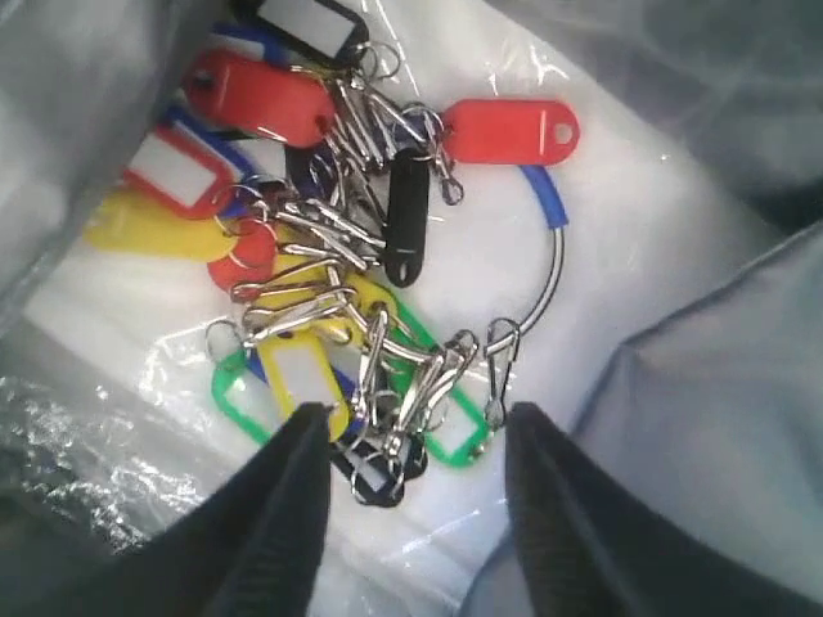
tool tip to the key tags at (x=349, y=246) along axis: 0.107 m
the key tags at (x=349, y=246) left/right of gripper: left
